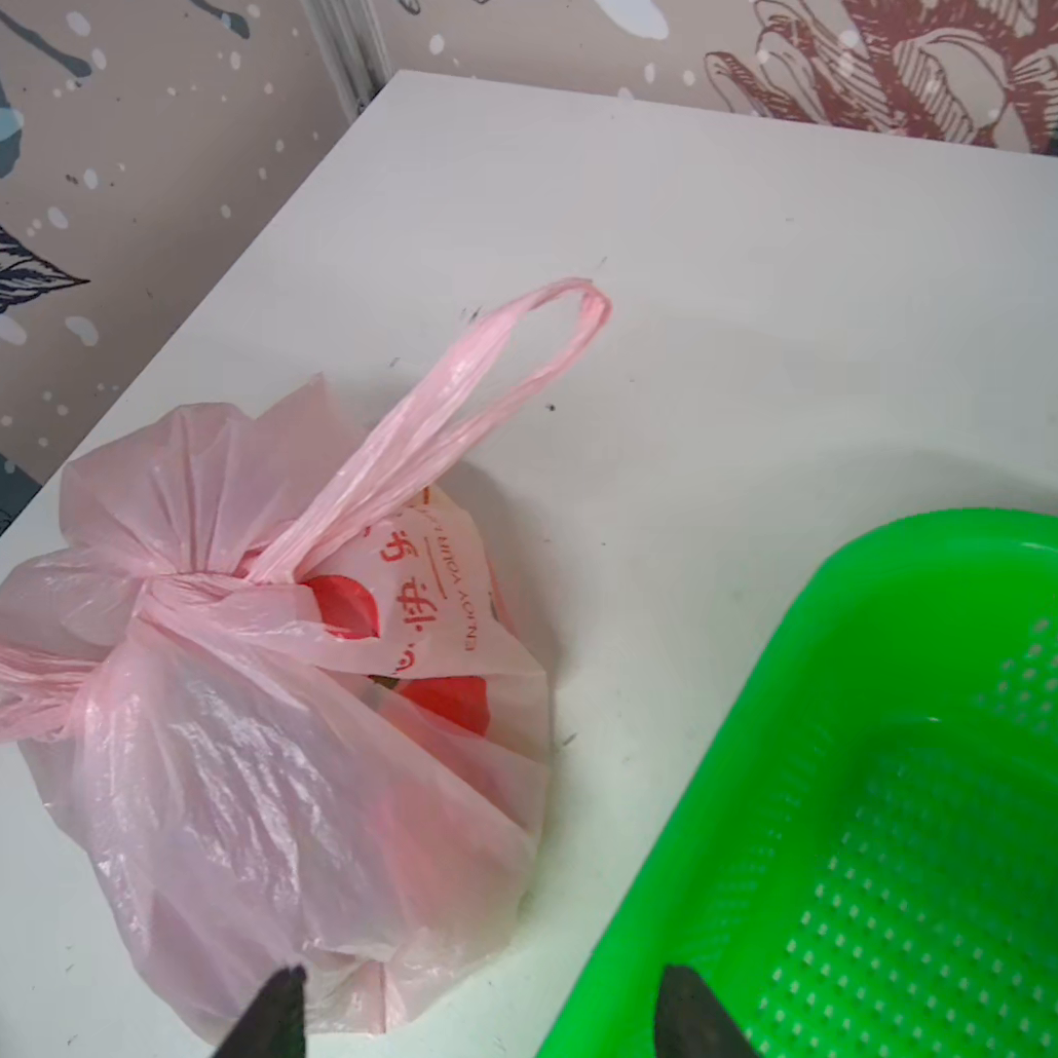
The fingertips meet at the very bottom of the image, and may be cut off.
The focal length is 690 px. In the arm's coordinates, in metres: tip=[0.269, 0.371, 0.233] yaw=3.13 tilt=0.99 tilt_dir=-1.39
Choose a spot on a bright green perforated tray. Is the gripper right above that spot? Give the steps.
Bright green perforated tray: pixel (995, 535)
Spot straight below the gripper: (601, 1012)
Error right in the picture ≈ 0.138 m
Error up in the picture ≈ 0.129 m
Picture right, in the arm's axes = (cos(yaw), sin(yaw)) = (cos(3.13), sin(3.13)) = (-1.000, 0.012)
Picture up, in the arm's axes = (-sin(yaw), cos(yaw)) = (-0.012, -1.000)
Move = error right × picture right + error up × picture up = 0.138 × (-1.000, 0.012) + 0.129 × (-0.012, -1.000) = (-0.140, -0.127) m
Target = tip + move = (0.269, 0.371) + (-0.140, -0.127) = (0.129, 0.244) m
Distance to move = √((-0.140)² + (-0.127)²) = 0.189 m
Lined up (within 0.02 m)? 0.189 ≥ 0.02, so no
